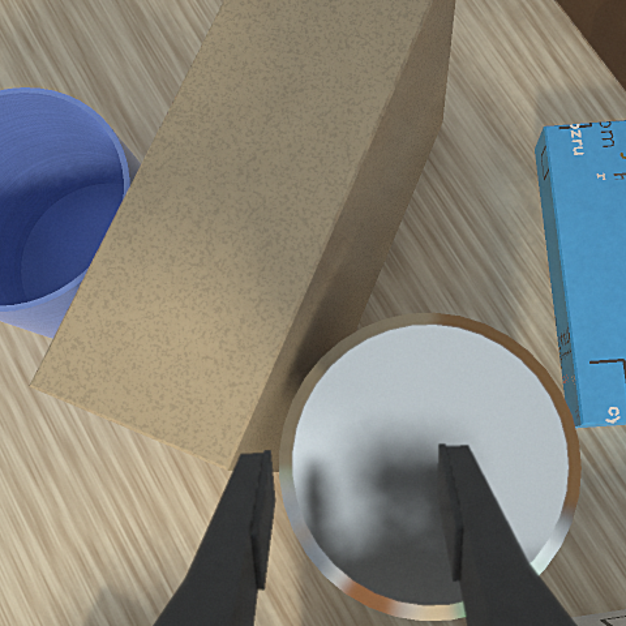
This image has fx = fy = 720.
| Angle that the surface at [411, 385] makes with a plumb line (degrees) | 90° |
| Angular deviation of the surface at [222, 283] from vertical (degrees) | 90° |
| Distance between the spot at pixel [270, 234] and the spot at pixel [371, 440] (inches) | 2.3 in |
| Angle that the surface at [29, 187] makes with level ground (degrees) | 88° |
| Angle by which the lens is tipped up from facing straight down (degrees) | 15° |
